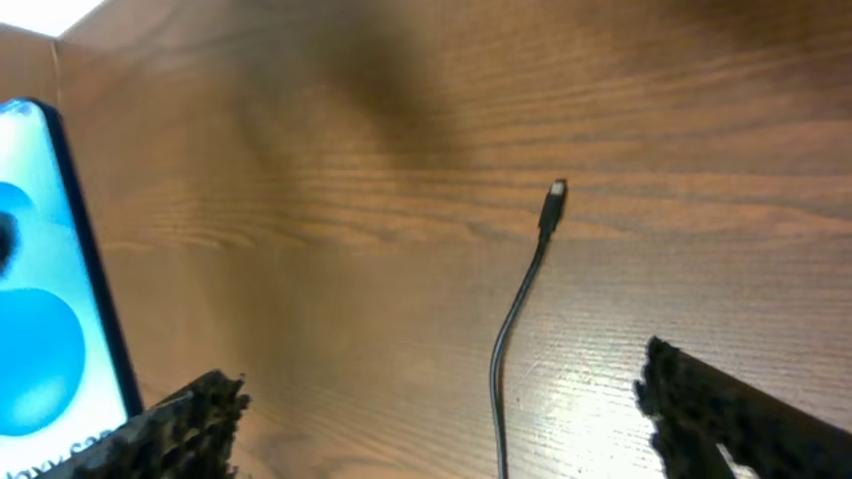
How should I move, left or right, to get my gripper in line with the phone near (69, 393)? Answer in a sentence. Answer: Relative to the end effector, the phone near (69, 393) falls on the left.
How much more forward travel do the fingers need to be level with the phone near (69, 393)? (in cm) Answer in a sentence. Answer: The fingertips would come level with the phone near (69, 393) after a forward move of 4.8 cm.
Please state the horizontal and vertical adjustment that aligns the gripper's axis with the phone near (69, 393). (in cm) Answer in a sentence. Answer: Aligning the claw with the phone near (69, 393) in the gripper's own frame takes 13.1 cm left and 4.8 cm down.
